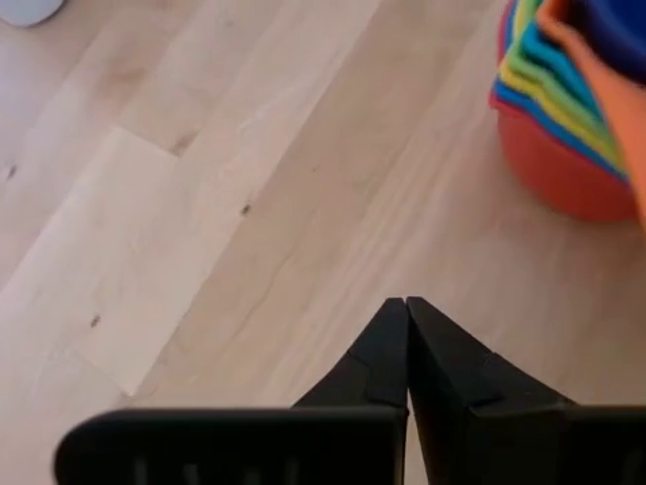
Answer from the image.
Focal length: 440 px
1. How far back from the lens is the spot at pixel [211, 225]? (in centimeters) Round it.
About 20 centimeters
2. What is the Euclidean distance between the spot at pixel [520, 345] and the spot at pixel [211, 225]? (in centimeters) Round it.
About 14 centimeters
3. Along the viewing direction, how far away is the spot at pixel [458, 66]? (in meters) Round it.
About 0.18 meters
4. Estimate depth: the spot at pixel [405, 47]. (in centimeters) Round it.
About 19 centimeters
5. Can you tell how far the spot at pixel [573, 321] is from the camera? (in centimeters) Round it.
About 14 centimeters
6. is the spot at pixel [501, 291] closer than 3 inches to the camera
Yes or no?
No
